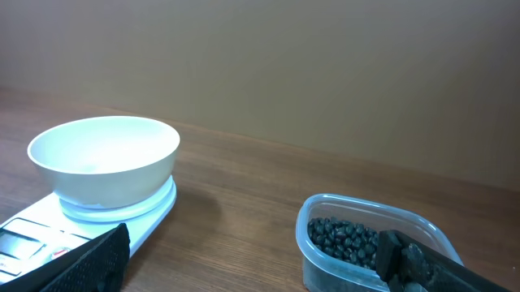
**Picture-wise, does getting the white scale at pixel column 54, row 225 to the white bowl at pixel column 101, row 157 require moving it down or up?**
Up.

**Does forward motion of 20 cm put the gripper's fingertips on the far side of the point level with the white bowl at pixel column 101, row 157? Write 1 for yes and 0 for no.**
0

**Please indicate whether the white bowl at pixel column 101, row 157 is to the left or right of the robot's gripper in the image.**
Left.

